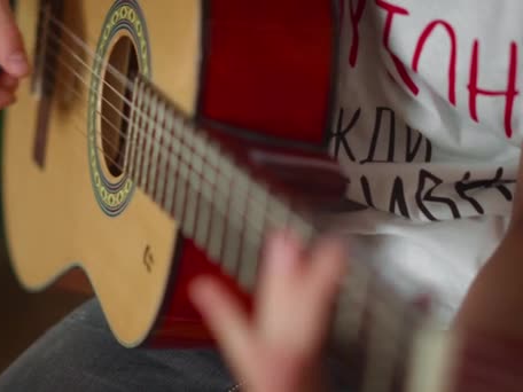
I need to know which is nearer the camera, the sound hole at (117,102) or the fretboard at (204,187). the fretboard
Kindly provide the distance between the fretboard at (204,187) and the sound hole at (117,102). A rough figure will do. 6 inches
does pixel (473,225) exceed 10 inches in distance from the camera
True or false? true
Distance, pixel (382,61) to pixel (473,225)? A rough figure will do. 4 inches
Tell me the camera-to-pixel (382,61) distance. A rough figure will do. 30 inches
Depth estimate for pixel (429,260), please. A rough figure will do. 28 inches
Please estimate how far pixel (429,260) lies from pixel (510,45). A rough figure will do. 5 inches
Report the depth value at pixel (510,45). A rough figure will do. 27 inches
